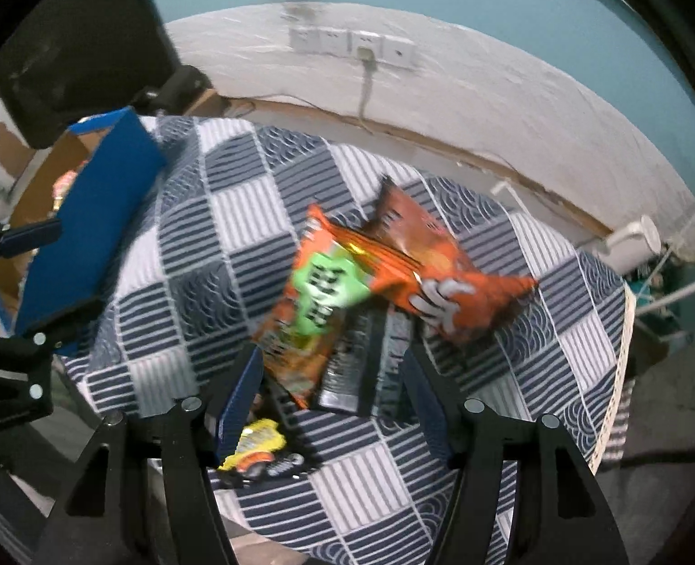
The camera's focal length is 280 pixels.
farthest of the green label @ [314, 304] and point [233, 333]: point [233, 333]
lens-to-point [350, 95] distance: 0.703 metres
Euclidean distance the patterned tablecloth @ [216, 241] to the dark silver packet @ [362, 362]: 0.192 metres
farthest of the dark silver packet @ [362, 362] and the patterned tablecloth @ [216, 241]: the patterned tablecloth
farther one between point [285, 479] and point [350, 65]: point [350, 65]
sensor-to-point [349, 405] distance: 0.221 metres
